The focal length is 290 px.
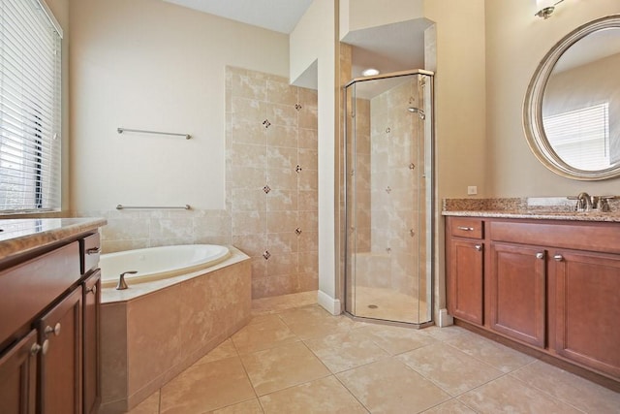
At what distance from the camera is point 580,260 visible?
1.50m

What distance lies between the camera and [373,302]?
276 cm

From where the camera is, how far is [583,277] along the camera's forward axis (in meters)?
1.49

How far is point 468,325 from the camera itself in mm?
2135

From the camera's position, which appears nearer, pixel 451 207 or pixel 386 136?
pixel 451 207

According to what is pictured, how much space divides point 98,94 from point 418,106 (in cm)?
267

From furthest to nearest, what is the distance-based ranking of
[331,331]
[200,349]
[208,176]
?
[208,176]
[331,331]
[200,349]

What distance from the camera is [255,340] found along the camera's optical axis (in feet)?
6.58

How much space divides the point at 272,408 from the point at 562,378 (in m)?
1.53

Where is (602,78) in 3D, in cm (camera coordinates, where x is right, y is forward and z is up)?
(184, 183, 81)

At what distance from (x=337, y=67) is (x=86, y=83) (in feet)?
6.84

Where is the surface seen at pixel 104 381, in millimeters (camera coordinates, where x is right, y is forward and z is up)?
(-918, 1294, -777)

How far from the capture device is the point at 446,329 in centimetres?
217

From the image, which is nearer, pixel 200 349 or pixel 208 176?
pixel 200 349

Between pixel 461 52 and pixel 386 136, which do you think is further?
pixel 386 136

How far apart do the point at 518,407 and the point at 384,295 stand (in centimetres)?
164

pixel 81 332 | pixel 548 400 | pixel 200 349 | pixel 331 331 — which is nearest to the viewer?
pixel 81 332

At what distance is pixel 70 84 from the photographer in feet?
7.71

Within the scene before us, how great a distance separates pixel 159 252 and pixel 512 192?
292 cm

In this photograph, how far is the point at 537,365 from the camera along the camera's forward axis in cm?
167

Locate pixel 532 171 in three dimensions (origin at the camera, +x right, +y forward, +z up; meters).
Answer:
(1.63, 2.13, 0.26)

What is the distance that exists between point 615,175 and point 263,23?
3.12 m

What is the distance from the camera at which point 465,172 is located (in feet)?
7.58
